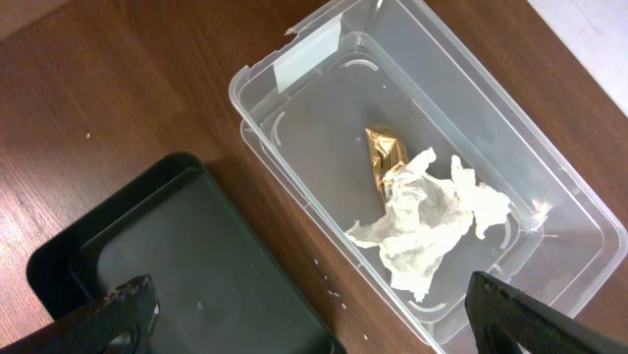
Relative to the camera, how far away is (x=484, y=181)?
36.3 centimetres

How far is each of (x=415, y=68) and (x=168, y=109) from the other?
0.278m

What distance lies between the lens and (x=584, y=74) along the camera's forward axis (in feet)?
1.300

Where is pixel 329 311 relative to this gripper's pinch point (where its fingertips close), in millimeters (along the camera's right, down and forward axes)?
(16, 108, 243)

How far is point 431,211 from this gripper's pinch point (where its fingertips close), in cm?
24.8

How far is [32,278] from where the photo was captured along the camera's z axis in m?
0.282

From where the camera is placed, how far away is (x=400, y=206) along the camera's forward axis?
0.303 metres

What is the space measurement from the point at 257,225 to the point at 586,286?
299 mm

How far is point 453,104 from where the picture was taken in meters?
0.339

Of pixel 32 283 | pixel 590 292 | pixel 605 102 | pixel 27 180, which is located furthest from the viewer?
pixel 605 102

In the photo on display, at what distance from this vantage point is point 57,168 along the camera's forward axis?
0.339 m

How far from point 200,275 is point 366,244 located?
0.584ft

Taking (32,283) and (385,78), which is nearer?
(32,283)

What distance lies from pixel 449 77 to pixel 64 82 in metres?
0.415

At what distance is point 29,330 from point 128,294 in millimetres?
356

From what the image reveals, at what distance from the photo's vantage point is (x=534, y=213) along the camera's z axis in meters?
0.350

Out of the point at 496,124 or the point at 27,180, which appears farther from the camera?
the point at 27,180

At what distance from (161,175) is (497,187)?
366 millimetres

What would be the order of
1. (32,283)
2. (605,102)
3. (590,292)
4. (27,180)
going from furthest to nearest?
(605,102) → (27,180) → (32,283) → (590,292)

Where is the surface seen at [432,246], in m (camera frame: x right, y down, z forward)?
(0.113, 0.066, 0.307)

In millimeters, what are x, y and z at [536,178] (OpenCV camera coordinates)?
(216, 0, 309)

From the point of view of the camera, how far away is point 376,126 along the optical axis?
36.7cm

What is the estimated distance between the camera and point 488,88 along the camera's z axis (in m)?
0.283

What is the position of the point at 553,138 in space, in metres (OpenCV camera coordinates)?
(0.290, -0.048, 0.383)

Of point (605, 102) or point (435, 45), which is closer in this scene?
point (435, 45)

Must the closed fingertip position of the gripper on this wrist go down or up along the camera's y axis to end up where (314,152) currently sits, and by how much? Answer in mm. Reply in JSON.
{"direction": "up", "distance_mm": 62}

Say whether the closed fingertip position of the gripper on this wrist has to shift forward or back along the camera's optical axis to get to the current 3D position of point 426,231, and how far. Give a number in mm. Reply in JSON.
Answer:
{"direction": "forward", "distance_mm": 199}
